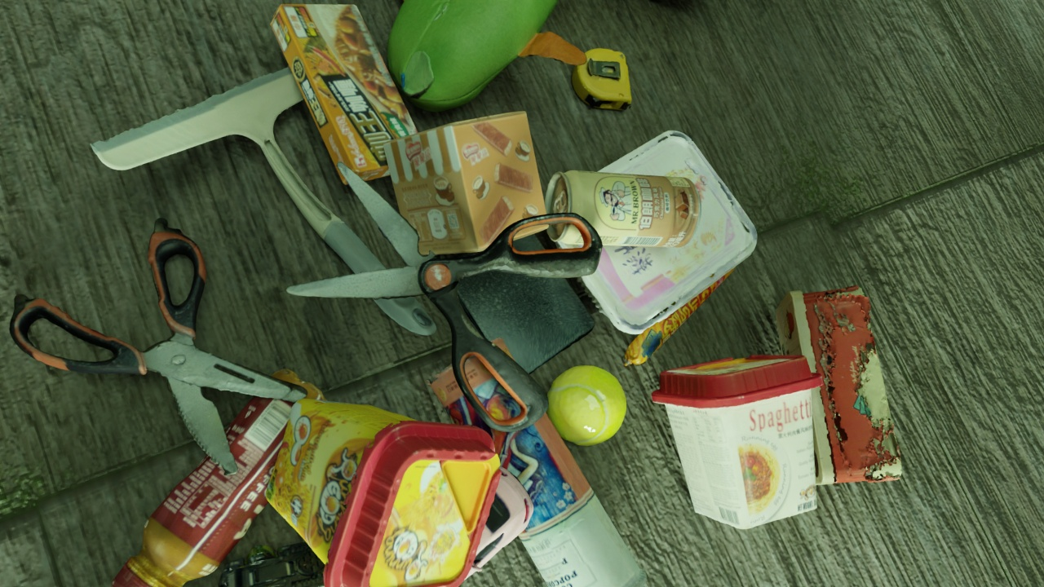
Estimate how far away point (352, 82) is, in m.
0.608
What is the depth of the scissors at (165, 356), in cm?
52.8
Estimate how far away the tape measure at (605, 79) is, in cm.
72.6
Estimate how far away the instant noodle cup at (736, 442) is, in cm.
62.4
